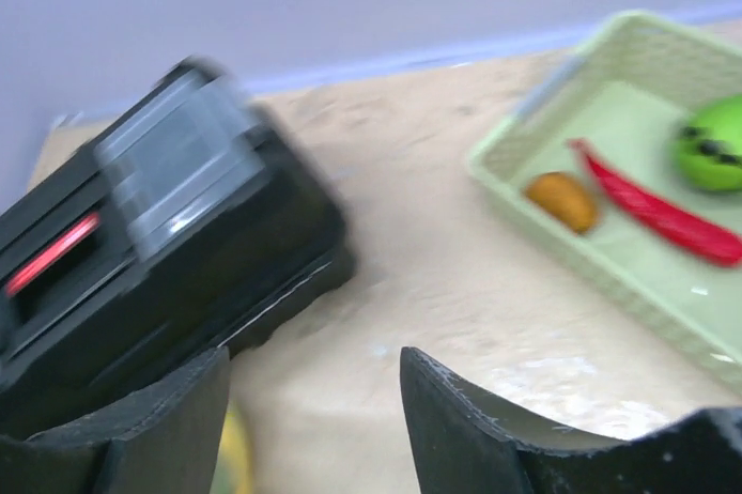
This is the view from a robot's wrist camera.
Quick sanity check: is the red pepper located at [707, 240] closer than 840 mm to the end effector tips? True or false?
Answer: true
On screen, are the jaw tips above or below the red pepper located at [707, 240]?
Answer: below
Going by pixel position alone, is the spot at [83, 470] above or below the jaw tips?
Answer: below
